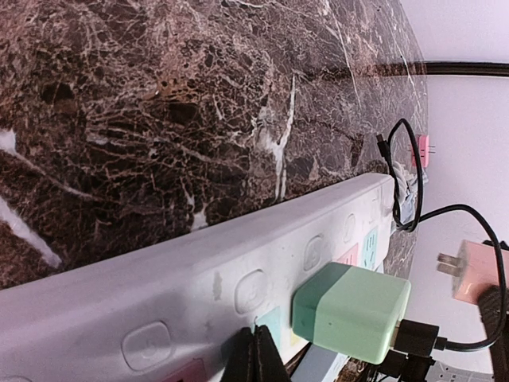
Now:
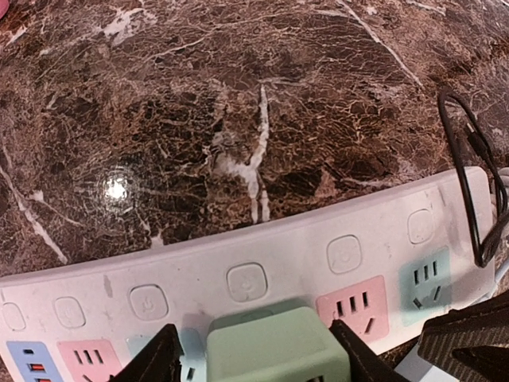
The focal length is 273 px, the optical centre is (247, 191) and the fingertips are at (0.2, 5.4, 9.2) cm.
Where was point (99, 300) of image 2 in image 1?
[202, 309]
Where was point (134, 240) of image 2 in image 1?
[173, 219]
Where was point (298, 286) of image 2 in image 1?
[331, 253]
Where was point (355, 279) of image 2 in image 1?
[350, 246]
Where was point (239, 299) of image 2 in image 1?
[307, 268]
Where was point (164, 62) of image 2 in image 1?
[229, 9]
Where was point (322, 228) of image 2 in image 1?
[346, 208]
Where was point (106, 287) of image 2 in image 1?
[215, 288]
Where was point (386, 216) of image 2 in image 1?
[365, 203]
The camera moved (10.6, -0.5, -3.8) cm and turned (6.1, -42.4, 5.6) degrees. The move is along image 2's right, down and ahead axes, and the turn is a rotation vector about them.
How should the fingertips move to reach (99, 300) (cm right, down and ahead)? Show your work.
Match in image 1: (202, 309)
Lens distortion: noticeable, but triangulation still works here
Without the rotation = (202, 309) rotated by (-6.1, 42.4, -5.6) degrees = (448, 368)
Parallax in x = 448 − 99 = 349 px
Pixels from centre = 448 − 247 = 201 px
Depth = (focal length × move right − pixels from centre × move ahead) ÷ parallax = (273 × 10.6 − 201 × (-3.8)) ÷ 349 = (2893.8 − (-763.8)) ÷ 349 = 3657.6 ÷ 349 = 10.5 cm
Right of the camera ≈ -6.7 cm
Down from the camera ≈ 4.9 cm
Offset = (right, down, depth) − fingertips = (-6.7, 4.9, 10.5) − (0.2, 5.4, 9.2) = (-6.9, -0.5, 1.3) cm
Between the fingers? no
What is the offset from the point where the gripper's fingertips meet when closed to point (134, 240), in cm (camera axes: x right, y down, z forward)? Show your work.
Match in image 1: (173, 219)
Lens distortion: small
Without the rotation = (173, 219) rotated by (-6.1, 42.4, -5.6) degrees = (393, 251)
Parallax in x = 393 − 134 = 259 px
Pixels from centre = 393 − 247 = 146 px
Depth = (focal length × move right − pixels from centre × move ahead) ÷ parallax = (273 × 10.6 − 146 × (-3.8)) ÷ 259 = (2893.8 − (-554.8)) ÷ 259 = 3448.6 ÷ 259 = 13.3 cm
Right of the camera ≈ -5.9 cm
Down from the camera ≈ 2.5 cm
Offset = (right, down, depth) − fingertips = (-5.9, 2.5, 13.3) − (0.2, 5.4, 9.2) = (-6.1, -2.9, 4.1) cm
Between the fingers? no
